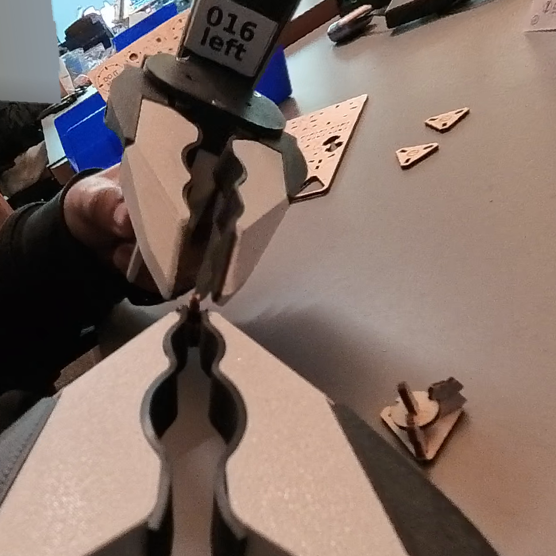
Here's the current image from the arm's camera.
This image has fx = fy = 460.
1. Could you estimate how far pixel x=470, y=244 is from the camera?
Approximately 27.5 cm.
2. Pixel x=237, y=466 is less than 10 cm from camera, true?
yes
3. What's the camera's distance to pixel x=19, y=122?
It's roughly 213.7 cm from the lens.
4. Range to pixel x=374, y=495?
About 7.4 cm.
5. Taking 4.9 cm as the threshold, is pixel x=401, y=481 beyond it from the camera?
yes
